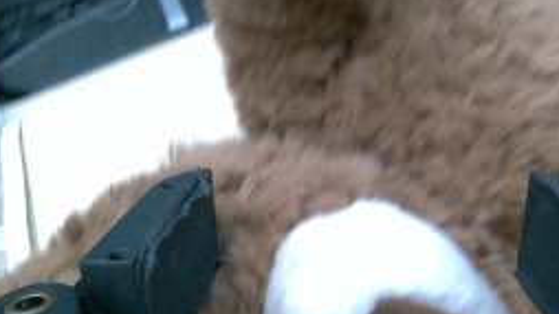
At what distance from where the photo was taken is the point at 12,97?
166.0cm

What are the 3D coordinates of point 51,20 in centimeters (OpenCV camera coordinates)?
(-88.4, -53.2, 200.0)

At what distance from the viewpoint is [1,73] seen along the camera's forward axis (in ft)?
5.865

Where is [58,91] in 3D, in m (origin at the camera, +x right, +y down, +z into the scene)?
(-0.160, -0.048, 0.370)

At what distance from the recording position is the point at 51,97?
14.41 inches

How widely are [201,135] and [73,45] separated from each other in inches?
67.72

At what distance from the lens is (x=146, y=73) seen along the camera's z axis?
36.2 cm

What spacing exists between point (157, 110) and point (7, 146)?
102mm

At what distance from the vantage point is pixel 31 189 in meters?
0.300

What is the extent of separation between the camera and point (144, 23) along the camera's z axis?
5.979 feet

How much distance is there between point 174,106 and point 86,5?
191.7 cm

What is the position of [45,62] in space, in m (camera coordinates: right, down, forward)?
(-0.813, -0.329, 1.783)

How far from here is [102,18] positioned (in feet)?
6.324

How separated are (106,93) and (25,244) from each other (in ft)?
0.416

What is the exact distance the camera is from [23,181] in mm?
307

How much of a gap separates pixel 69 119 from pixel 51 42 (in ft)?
5.643

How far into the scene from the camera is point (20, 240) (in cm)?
27.2
